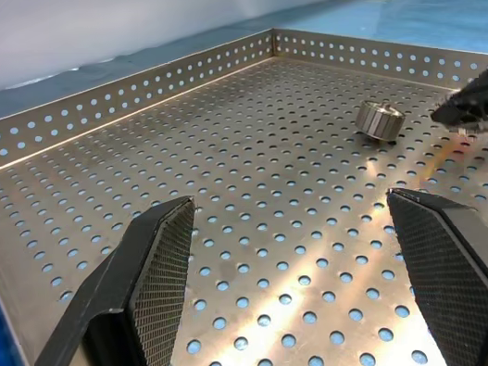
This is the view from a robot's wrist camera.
The metal roller: how wide in meters?
0.038

